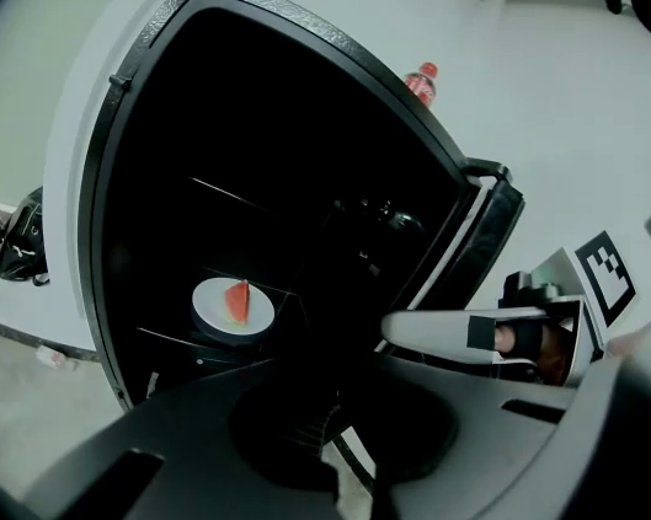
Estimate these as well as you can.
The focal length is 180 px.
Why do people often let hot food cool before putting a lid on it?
It lets steam escape so the food doesn't get soggy from trapped moisture.
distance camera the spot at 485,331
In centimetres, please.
7.9 cm.
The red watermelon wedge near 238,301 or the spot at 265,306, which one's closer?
The red watermelon wedge near 238,301.
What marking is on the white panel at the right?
A black and white square marker pattern
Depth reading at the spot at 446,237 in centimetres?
20.5 cm.
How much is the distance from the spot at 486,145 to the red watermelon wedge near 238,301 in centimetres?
80.6 cm.
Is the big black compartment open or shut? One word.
Open
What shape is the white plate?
The white plate is round.
